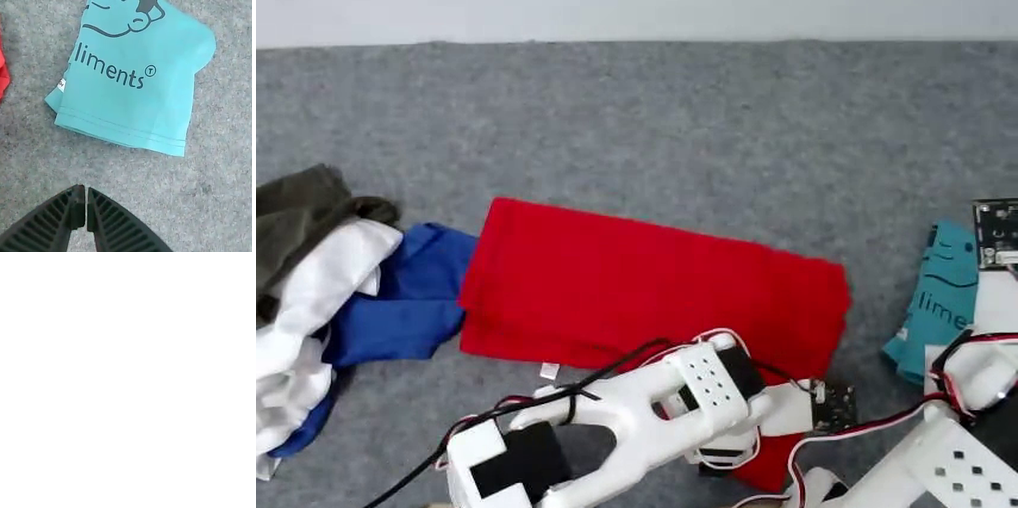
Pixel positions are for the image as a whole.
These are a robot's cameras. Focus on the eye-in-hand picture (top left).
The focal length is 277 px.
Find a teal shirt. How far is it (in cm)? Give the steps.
Pixel: (142, 92)
Edges: (73, 52), (193, 88)
Size in pixels = sqrt((193 - 73)^2 + (88 - 52)^2) = 125 px
Physical size ≈ 13.0 cm
Distance = focal length * physical size / size in pixels = 277 * 13.0 / 125 = 28.8 cm
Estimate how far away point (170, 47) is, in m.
0.29
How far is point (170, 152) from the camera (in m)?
0.29
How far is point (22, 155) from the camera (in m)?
0.27
